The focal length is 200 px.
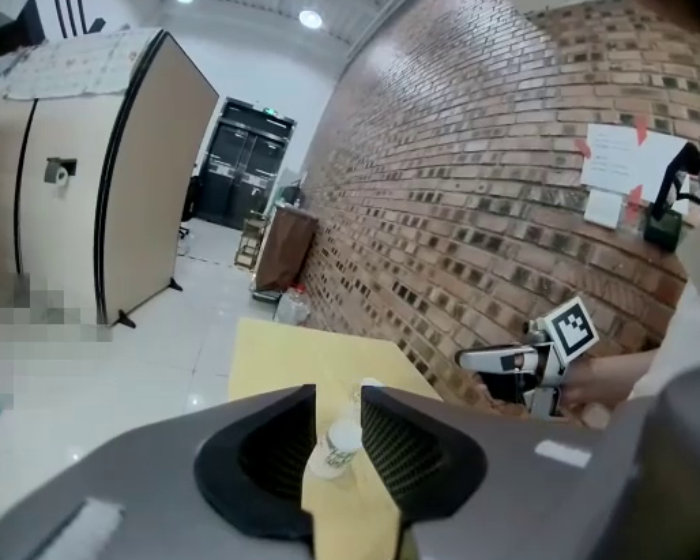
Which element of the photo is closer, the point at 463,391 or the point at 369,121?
the point at 463,391

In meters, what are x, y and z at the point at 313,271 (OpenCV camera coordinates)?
(-0.344, -0.080, 1.946)

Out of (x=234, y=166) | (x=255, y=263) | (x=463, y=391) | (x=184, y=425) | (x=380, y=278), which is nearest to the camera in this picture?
(x=184, y=425)

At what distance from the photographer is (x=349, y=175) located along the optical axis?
1780 millimetres

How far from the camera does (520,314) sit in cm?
46.2

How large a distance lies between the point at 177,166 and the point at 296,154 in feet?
14.207

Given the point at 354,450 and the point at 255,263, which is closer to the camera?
the point at 354,450

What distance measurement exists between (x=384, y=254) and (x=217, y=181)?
17.208ft

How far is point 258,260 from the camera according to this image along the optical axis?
2.044m

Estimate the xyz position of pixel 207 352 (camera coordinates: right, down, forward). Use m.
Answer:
(-0.981, 0.499, 1.190)

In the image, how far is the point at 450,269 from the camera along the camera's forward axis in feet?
2.300

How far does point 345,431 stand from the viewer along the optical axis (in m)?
0.266

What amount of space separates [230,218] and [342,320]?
494.6 cm

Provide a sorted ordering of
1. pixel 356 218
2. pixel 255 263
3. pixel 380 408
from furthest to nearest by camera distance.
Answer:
pixel 255 263 > pixel 356 218 > pixel 380 408

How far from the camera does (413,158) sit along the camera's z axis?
1025 mm

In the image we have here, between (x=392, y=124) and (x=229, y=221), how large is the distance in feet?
15.910

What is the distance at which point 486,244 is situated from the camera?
1.956ft

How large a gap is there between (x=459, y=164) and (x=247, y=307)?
81.30 inches

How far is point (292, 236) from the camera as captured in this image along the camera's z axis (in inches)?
73.82

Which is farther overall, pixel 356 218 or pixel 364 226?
pixel 356 218

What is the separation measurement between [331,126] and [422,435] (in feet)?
13.775

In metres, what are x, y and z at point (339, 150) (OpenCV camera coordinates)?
(-0.107, -1.578, 2.282)

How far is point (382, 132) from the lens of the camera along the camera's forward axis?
1.417 m
